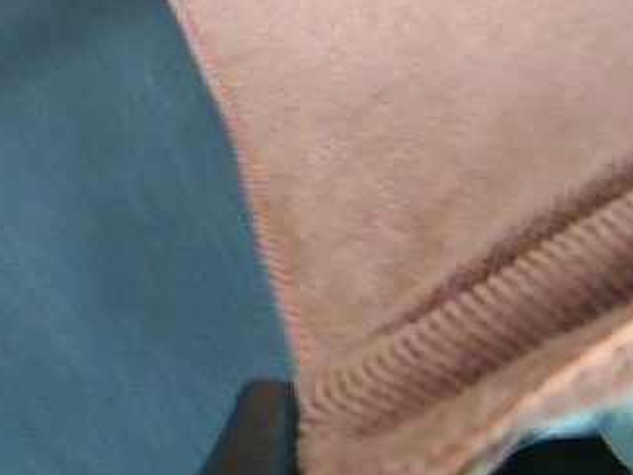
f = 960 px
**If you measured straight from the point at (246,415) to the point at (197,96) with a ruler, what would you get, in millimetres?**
The distance separating the point at (246,415) and the point at (197,96) is roughly 291 millimetres.

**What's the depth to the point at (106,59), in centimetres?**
Relative to the camera, the point at (106,59) sits at a depth of 37.9 centimetres.

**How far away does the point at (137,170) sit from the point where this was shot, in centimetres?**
The z-distance from the camera to the point at (137,170) is 38.1 centimetres.

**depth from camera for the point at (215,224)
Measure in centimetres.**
From the lens, the point at (215,224) is about 38.5 centimetres away.

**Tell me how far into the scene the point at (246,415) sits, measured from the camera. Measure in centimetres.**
The point at (246,415) lies at roughly 10.6 centimetres from the camera.

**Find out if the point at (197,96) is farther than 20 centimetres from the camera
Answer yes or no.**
Yes

